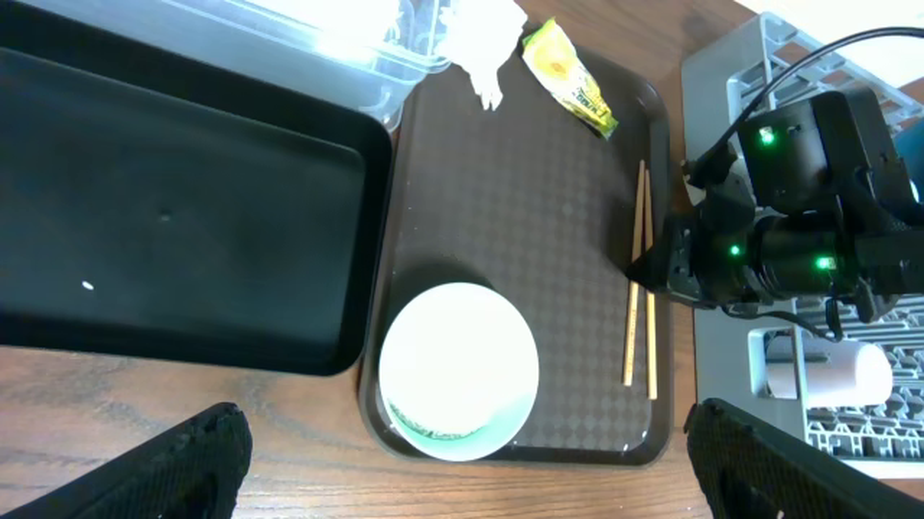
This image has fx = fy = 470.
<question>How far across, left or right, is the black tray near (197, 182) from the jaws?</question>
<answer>I'd say 18.2 cm left.</answer>
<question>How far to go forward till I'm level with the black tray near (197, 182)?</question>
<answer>Something like 23.5 cm.</answer>
